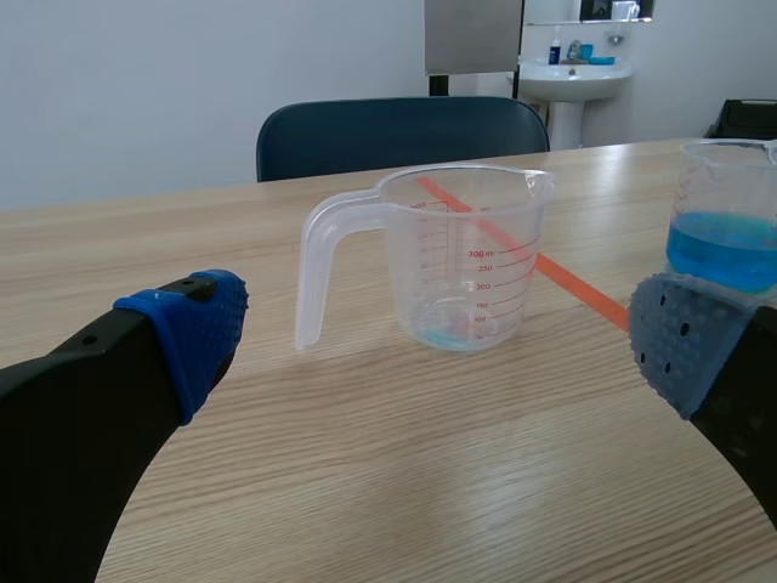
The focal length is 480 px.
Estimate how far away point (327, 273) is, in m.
0.253
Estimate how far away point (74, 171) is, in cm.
125.2
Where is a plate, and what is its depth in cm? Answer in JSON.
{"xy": [474, 34], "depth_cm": 127.4}
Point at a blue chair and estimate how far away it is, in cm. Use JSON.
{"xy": [401, 135], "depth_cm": 73.5}
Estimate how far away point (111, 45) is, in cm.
116.0
